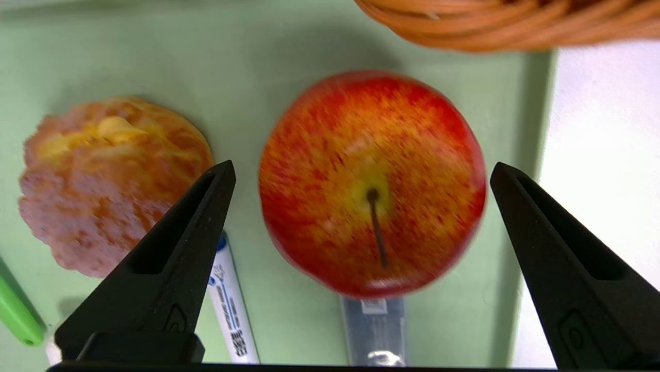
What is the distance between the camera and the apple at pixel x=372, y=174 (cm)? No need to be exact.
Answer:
around 10 cm
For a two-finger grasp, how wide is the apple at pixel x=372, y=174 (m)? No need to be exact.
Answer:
around 0.07 m
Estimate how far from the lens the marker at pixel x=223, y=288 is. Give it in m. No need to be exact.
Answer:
around 0.18 m
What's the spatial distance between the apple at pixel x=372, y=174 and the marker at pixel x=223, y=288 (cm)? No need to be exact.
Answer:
around 12 cm
